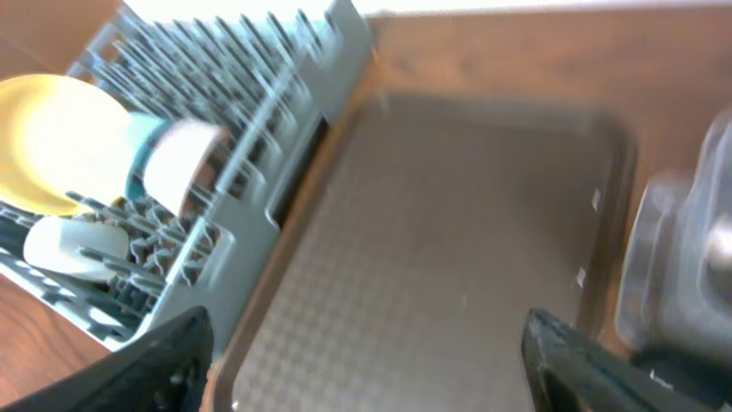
In the direction the gripper is pointing, how far off is the brown tray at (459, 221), in cm? Round it.
Around 25 cm
Lateral offset direction of the brown tray relative to the TCP: left or right?
Right
